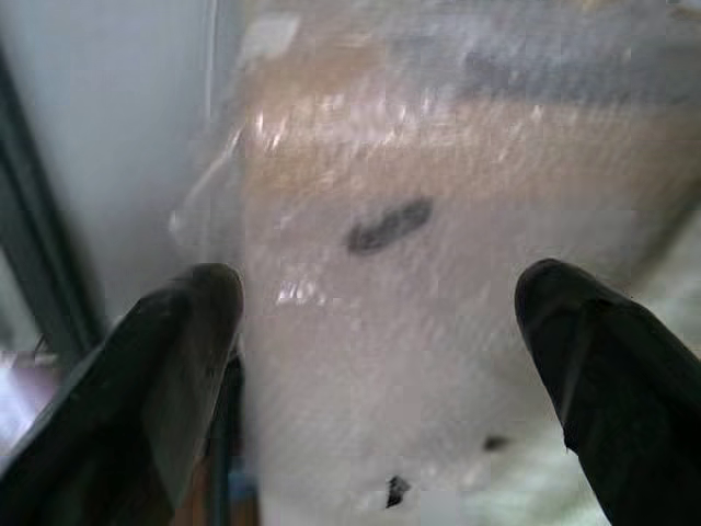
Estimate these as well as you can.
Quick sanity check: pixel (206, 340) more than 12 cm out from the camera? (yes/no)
no

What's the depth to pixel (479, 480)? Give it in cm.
approx. 32.4 cm

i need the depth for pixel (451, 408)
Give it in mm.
approx. 292 mm

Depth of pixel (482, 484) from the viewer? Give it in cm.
approx. 32.7 cm

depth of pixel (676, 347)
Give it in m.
approx. 0.065 m

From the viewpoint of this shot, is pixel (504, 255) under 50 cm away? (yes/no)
yes

